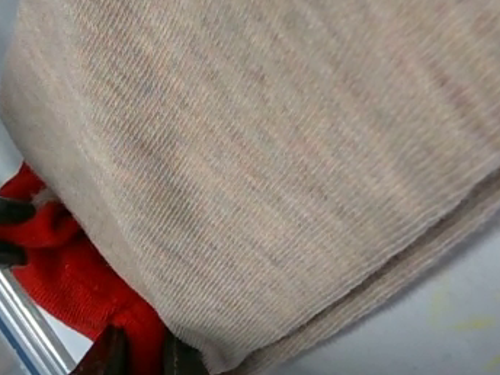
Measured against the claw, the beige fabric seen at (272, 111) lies right.
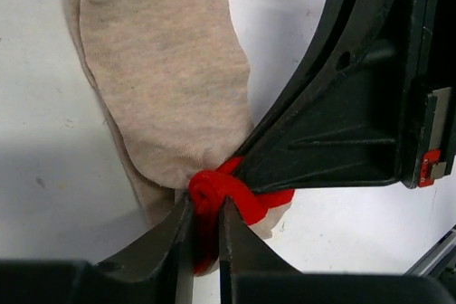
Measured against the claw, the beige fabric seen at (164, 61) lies left.
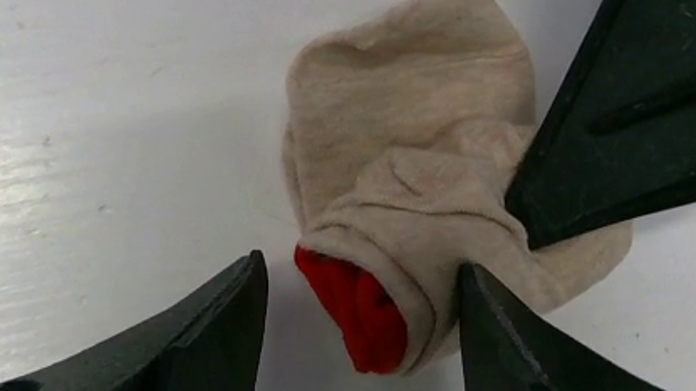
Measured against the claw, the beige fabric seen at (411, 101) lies right.
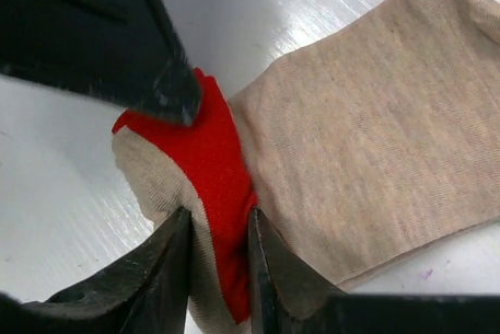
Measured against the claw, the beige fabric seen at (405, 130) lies right.
